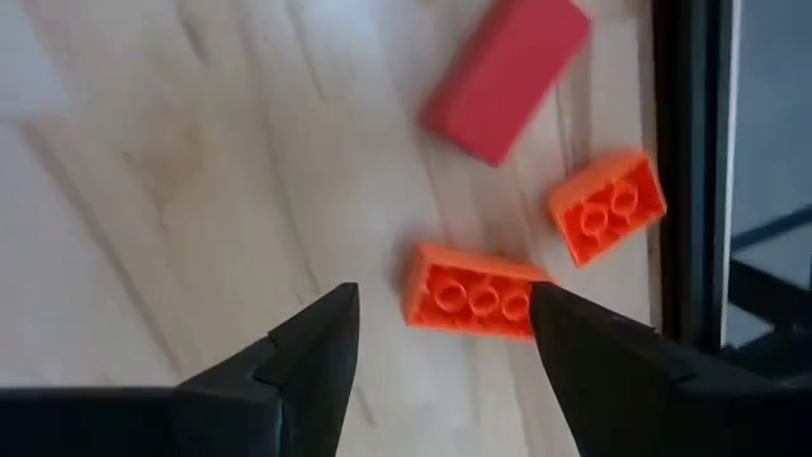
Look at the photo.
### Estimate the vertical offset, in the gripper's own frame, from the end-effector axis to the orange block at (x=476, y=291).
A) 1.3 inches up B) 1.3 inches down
B) 1.3 inches down

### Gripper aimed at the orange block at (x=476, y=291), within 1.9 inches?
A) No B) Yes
B) Yes

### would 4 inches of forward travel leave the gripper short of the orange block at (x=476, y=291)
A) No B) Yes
A) No

